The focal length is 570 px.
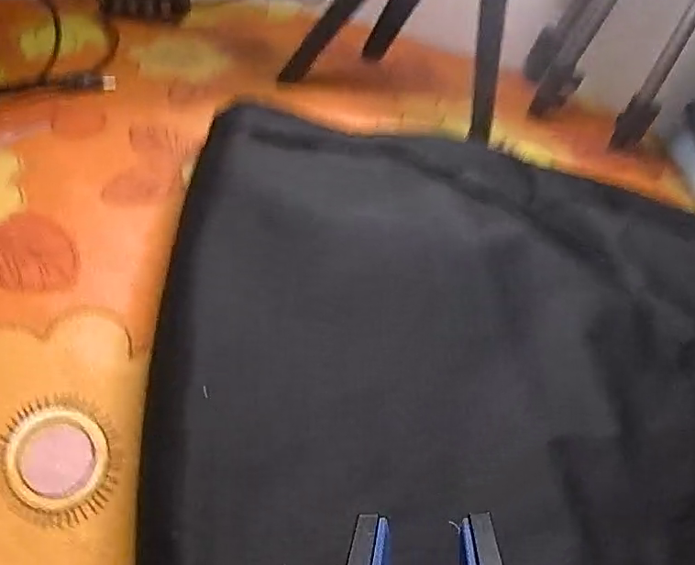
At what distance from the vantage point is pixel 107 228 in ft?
0.683

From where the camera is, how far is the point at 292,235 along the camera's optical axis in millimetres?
199

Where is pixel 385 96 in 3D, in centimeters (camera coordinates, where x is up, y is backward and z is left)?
(11.8, -34.5, -2.1)

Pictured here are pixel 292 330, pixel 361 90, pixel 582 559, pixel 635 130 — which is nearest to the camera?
pixel 582 559

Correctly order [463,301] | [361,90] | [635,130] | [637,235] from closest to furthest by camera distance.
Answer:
[463,301] → [637,235] → [361,90] → [635,130]

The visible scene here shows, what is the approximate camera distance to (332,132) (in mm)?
250

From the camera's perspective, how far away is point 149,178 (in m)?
0.234

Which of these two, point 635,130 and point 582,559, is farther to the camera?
point 635,130

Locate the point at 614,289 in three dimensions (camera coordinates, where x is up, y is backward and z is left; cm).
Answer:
(0.0, -23.0, -11.7)

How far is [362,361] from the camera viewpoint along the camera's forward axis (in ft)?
0.562

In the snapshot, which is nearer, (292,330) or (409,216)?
(292,330)

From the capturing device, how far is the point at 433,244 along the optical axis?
215 mm

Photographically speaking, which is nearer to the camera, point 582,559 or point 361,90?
point 582,559

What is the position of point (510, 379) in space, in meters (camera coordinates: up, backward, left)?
(-0.031, -0.180, -0.054)

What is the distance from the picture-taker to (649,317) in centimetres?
22.2

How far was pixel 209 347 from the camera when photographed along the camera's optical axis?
0.527 feet

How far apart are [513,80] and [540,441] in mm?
365

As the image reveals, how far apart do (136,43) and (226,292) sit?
23.7 cm

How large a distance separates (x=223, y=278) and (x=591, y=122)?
381 mm

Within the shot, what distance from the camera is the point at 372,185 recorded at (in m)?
0.231

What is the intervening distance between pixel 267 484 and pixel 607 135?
417mm

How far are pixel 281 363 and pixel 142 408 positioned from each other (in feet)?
0.147

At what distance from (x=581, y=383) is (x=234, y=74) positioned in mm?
255
